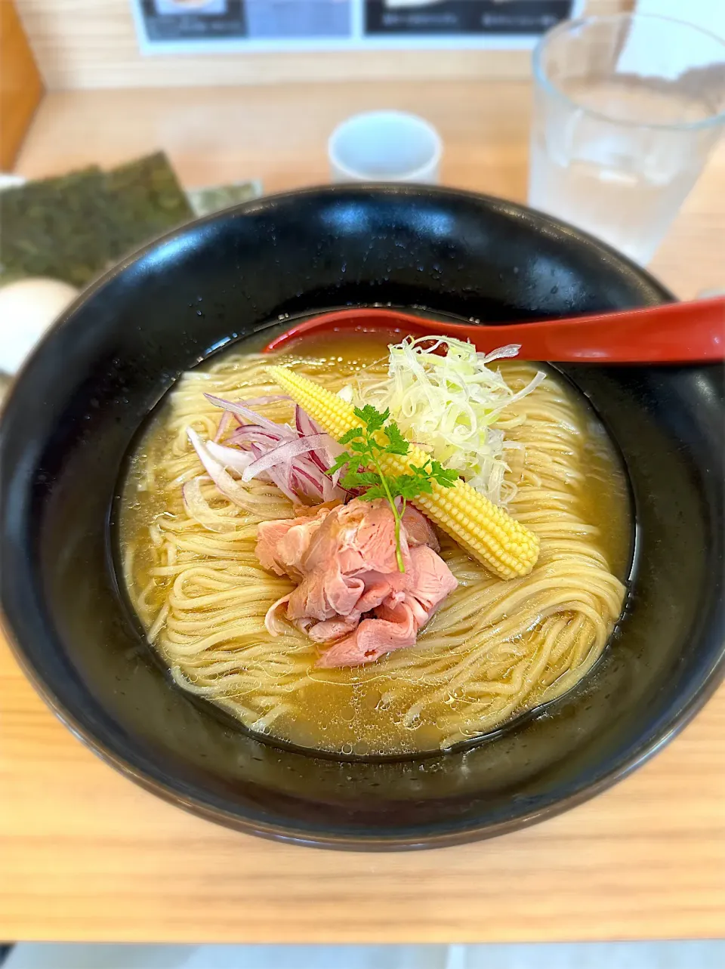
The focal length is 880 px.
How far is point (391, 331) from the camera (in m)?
0.310
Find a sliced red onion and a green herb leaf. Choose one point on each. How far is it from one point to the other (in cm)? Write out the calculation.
Sliced red onion: pixel (284, 454), depth ≈ 26.6 cm
Green herb leaf: pixel (376, 478), depth ≈ 24.3 cm
Gap across the image ≈ 2.8 cm
Depth gap = 26.6 - 24.3 = 2.3 cm
Distance = sqrt(gap across the image^2 + depth gap^2) = sqrt(2.8^2 + 2.3^2) = 3.6 cm
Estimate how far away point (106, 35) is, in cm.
41.1
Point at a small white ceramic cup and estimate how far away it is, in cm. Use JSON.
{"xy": [385, 148], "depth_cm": 36.1}
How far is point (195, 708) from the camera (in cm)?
23.9
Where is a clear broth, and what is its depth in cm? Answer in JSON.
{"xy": [344, 688], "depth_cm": 24.8}
